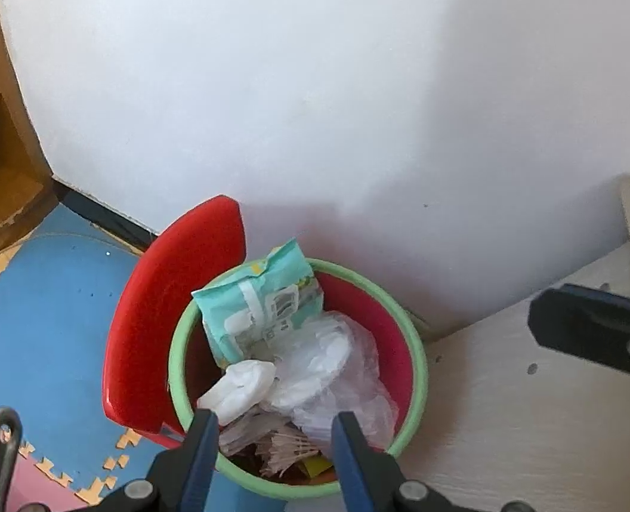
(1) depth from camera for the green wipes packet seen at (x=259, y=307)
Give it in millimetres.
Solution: approximately 335 millimetres
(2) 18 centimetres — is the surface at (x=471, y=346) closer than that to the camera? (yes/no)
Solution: no
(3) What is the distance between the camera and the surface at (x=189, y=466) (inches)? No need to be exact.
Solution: approximately 3 inches
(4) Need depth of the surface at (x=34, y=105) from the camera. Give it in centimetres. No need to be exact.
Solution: approximately 52 centimetres
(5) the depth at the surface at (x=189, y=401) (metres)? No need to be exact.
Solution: approximately 0.30 metres
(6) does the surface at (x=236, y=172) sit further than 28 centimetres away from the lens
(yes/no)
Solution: yes
